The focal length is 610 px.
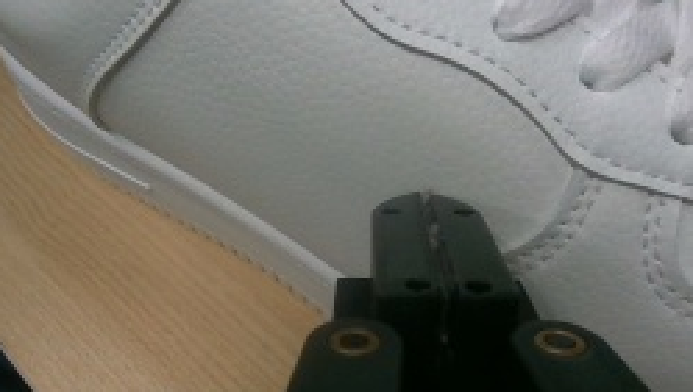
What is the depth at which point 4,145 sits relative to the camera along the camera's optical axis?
0.700 ft

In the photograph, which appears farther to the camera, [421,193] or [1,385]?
[1,385]

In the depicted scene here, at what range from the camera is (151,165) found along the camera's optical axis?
0.509ft

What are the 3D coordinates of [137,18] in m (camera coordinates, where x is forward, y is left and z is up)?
(0.124, 0.042, 0.036)

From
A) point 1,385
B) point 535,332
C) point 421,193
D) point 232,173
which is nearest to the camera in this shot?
point 535,332

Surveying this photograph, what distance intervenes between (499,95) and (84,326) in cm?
13.1

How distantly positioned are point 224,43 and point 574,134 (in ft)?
0.22

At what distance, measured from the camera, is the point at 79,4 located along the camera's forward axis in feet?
0.42

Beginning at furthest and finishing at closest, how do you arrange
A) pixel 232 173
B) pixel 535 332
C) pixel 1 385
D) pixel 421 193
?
pixel 1 385, pixel 232 173, pixel 421 193, pixel 535 332

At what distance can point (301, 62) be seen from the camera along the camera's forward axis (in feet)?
0.38

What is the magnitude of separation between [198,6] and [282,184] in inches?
1.49

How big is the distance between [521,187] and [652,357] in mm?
35

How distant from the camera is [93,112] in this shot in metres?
0.15

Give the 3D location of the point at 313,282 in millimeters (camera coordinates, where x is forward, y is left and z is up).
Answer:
(147, 8, -21)

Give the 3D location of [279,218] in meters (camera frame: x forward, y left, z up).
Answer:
(0.132, 0.014, -0.005)

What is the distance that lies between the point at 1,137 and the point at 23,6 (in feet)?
0.32

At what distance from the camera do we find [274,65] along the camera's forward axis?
0.12 meters

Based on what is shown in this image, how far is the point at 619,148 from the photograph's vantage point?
10.0 centimetres

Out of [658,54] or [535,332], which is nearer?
[535,332]

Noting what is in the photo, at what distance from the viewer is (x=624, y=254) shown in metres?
0.10

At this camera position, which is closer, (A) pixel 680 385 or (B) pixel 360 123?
(A) pixel 680 385

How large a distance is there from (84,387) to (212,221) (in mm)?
55

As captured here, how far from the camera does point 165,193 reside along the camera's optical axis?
0.17 m
